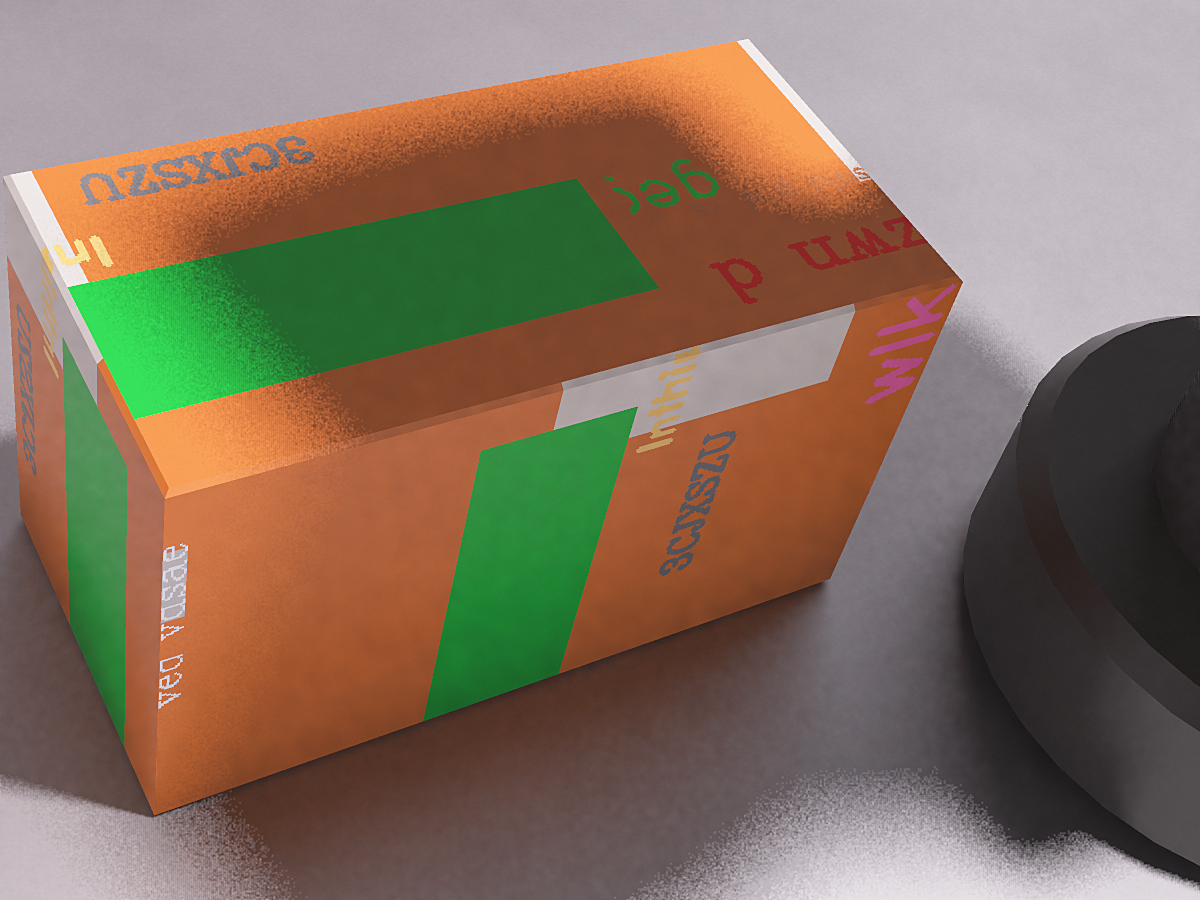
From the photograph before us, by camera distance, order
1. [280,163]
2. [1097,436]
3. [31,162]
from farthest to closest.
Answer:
[31,162] > [1097,436] > [280,163]

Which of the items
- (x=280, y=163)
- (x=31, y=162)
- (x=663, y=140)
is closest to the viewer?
(x=280, y=163)

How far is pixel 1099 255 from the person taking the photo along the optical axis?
16.16 inches

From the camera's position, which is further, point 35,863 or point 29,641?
point 29,641

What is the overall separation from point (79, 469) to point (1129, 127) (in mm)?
282

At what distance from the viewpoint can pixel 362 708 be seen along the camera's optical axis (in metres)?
0.28

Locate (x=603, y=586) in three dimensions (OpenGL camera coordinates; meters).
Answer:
(0.001, -0.021, -0.293)

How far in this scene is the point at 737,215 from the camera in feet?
0.92

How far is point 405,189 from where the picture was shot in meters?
0.27

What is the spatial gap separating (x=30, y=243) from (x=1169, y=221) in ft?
0.88

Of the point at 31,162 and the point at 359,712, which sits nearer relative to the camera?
the point at 359,712

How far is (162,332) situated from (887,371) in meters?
0.11

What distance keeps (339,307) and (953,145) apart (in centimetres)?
21.7

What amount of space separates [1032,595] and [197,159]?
14.8 cm

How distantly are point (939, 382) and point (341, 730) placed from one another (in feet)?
0.49

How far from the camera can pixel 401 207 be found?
266mm

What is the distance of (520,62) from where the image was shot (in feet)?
1.37

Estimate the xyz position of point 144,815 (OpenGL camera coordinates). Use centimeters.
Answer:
(-6.7, -5.4, -27.7)

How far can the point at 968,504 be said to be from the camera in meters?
0.35

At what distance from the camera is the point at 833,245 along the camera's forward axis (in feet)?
0.91

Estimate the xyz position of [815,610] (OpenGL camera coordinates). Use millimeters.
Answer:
(37, -28, -327)

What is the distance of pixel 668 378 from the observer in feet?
0.85
